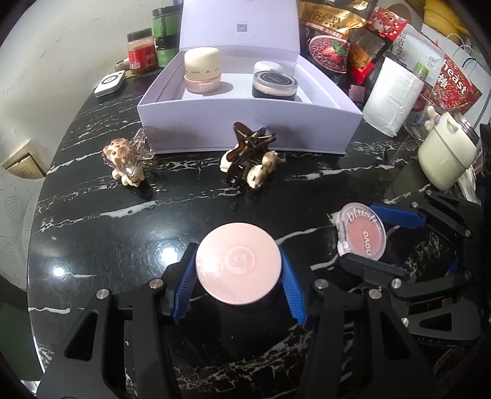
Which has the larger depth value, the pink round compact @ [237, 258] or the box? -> the box
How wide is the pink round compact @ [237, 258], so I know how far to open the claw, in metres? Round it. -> approx. 0.05 m
